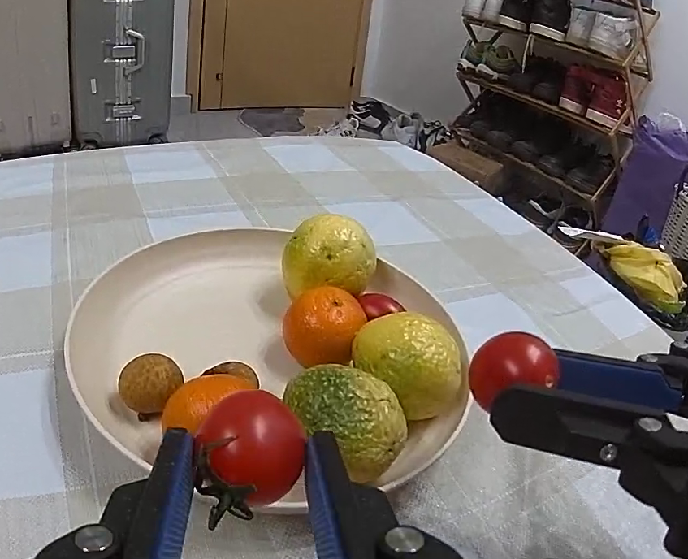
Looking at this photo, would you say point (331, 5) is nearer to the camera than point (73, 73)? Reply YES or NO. NO
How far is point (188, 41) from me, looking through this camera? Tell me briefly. Approximately 7.8 feet.
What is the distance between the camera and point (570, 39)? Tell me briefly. 5.2 feet, roughly.
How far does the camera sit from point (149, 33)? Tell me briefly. Roughly 5.7 feet.
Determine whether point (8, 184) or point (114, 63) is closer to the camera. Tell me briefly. The closer one is point (8, 184).
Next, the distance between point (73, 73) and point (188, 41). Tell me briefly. Approximately 2.9 feet.
